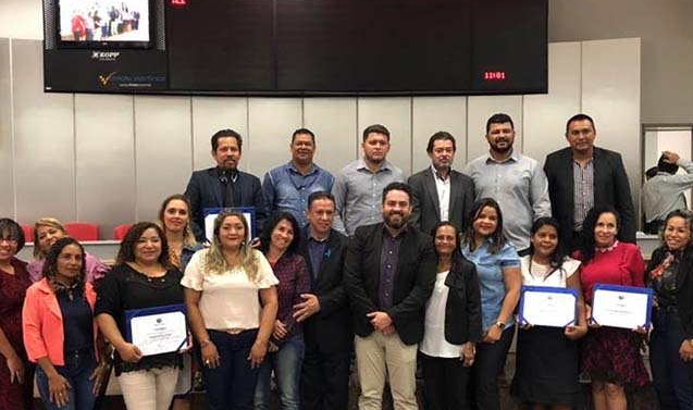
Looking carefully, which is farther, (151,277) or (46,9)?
(46,9)

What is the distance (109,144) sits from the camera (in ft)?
20.8

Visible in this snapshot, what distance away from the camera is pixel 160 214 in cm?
362

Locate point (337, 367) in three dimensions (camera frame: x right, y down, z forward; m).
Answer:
(-0.05, 0.90, 3.59)

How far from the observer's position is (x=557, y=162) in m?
4.33

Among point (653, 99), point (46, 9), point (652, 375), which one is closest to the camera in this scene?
point (652, 375)

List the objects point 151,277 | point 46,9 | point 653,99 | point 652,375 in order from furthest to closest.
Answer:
point 653,99 → point 46,9 → point 652,375 → point 151,277

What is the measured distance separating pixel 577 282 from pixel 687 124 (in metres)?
4.58

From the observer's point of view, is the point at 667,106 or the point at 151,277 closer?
the point at 151,277

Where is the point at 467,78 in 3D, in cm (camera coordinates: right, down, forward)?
(114, -119, 619)

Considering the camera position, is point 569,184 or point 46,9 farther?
point 46,9

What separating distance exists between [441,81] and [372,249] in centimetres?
305

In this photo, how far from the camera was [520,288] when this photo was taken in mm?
3694

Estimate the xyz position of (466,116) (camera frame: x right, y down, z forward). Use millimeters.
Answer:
(1208, -893, 6620)

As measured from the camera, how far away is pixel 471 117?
6619 millimetres

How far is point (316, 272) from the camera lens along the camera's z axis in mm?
3617

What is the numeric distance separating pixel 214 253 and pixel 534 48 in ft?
13.6

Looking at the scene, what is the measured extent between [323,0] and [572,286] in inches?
143

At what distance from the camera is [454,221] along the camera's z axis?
4042 millimetres

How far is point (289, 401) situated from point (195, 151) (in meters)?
3.60

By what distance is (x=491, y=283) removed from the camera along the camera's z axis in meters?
3.69

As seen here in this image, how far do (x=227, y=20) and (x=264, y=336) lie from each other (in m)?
3.58

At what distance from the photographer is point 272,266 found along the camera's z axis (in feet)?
11.6
